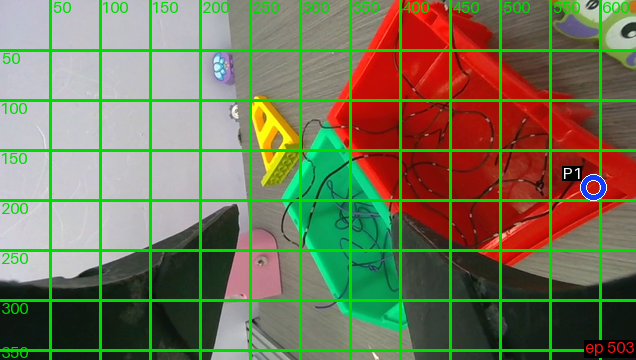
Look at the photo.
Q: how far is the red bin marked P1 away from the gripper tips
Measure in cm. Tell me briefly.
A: 15.7 cm away.
